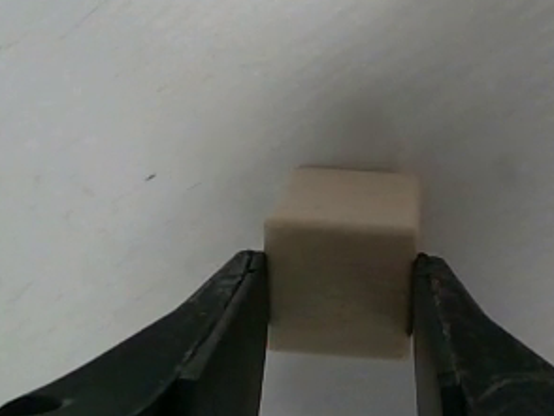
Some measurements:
What is the depth value of the spot at (x=36, y=326)? 19.5 cm
What is the depth value of the spot at (x=374, y=272)? 14.1 cm
What is the depth value of the spot at (x=449, y=172)? 16.6 cm
What is the depth value of the spot at (x=208, y=112)? 16.9 cm
What is the depth value of the spot at (x=245, y=12)? 15.9 cm
What is the depth value of the spot at (x=115, y=46)? 16.6 cm
So how far away from us is the spot at (x=162, y=292) in this picture? 18.7 cm
